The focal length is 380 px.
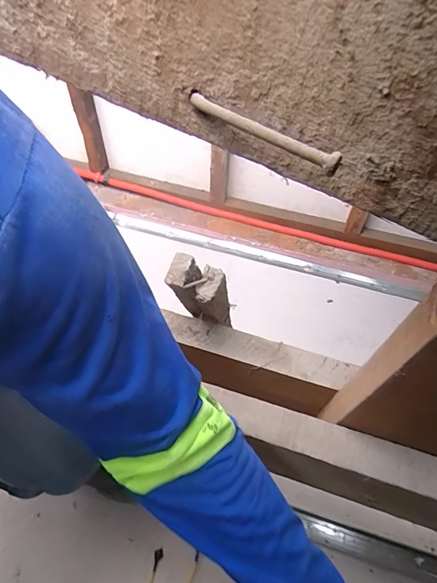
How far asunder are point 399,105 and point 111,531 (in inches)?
34.28

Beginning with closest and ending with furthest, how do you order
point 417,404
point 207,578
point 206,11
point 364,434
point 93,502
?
1. point 206,11
2. point 417,404
3. point 364,434
4. point 207,578
5. point 93,502

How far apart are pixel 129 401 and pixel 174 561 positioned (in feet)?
2.175

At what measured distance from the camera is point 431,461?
1.304ft

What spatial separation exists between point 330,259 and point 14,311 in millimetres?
1082

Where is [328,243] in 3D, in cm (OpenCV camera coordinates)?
(34.1, -14.9, 116.7)

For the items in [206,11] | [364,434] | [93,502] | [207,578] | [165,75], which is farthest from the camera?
[93,502]

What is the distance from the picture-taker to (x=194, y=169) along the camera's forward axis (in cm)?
117.9

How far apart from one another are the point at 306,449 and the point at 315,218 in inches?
35.10

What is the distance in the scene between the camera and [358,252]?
1.147m

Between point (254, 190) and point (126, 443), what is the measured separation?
3.489 feet

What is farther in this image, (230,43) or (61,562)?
(61,562)

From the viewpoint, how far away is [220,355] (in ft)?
1.569

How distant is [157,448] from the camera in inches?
10.71

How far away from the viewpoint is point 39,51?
0.179 m

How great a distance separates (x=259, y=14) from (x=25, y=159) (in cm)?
10.8

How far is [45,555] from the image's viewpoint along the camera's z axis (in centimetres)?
73.9

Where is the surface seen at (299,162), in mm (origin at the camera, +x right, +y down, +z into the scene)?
(39, -61, 179)

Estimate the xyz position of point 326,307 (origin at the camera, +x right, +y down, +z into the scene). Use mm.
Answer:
(320, 47, 1124)

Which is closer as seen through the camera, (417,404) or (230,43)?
(230,43)

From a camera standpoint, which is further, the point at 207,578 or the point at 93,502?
the point at 93,502

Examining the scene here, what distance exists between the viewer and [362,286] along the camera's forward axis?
1.144 m

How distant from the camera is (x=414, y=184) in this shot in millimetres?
172
